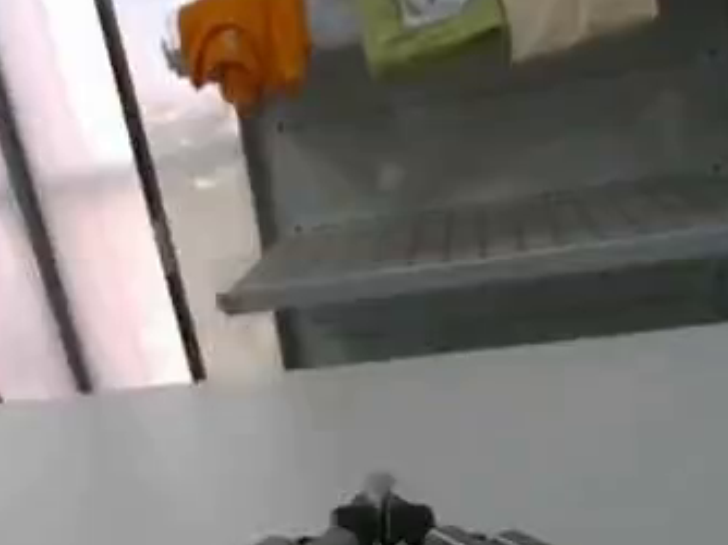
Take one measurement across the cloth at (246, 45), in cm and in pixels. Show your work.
Physical size ≈ 18.3 cm
Edges: (184, 55), (309, 36)
Size in the image = sqrt((309 - 184)^2 + (55 - 36)^2) = 126 px
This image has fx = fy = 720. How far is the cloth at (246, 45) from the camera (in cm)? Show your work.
Distance = focal length * physical size / size in the image = 720 * 18.3 / 126 = 104.6 cm
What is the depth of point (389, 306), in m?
1.45
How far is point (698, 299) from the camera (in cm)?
136.1
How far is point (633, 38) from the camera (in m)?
1.25
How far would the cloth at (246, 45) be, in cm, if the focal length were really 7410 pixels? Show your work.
Distance = focal length * physical size / size in the image = 7410 * 18.3 / 126 = 1076.2 cm
